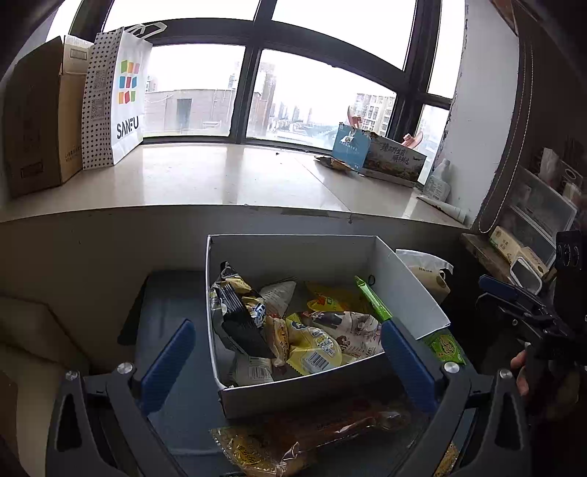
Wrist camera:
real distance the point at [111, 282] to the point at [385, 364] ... 49.1 centimetres
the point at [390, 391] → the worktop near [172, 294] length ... 38.0 centimetres
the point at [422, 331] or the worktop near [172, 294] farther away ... the worktop near [172, 294]
